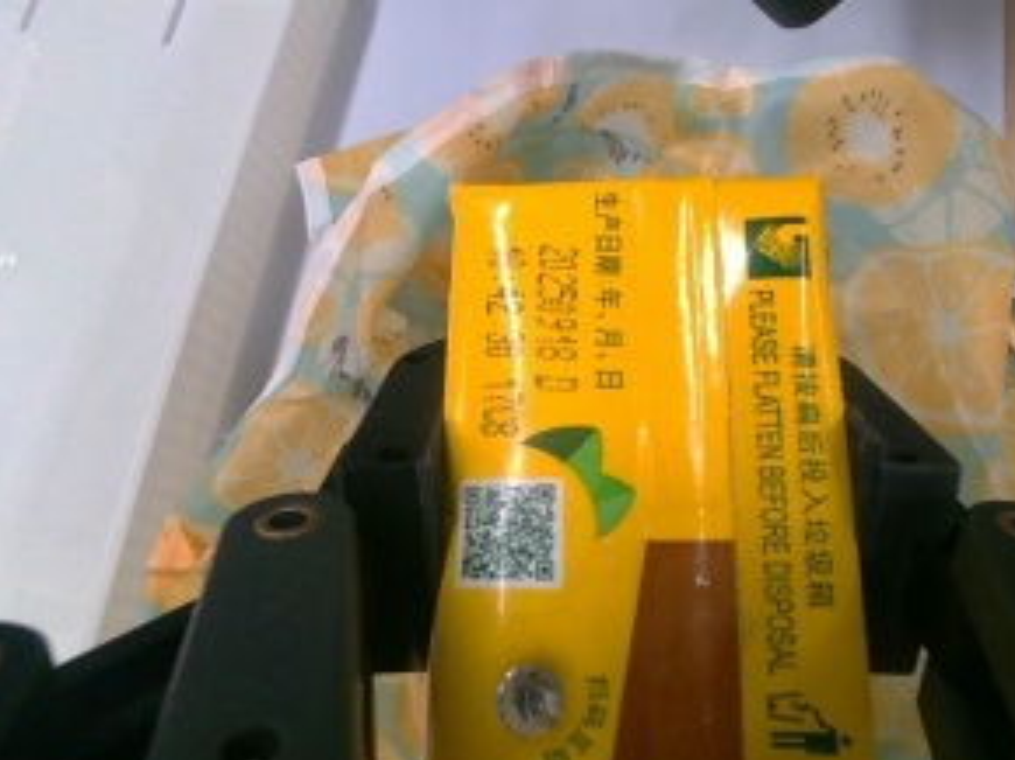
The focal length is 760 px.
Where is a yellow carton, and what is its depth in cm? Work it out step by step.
Pixel: (652, 698)
Edges: (456, 506), (848, 506)
Span in pixels = 848 − 456 = 392 px
Physical span ≈ 4.5 cm
Depth = focal length × physical span ÷ span in pixels = 760 × 4.5 ÷ 392 = 8.7 cm
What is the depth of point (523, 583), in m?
0.085
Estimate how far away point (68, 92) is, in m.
0.299
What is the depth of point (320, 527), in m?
0.076
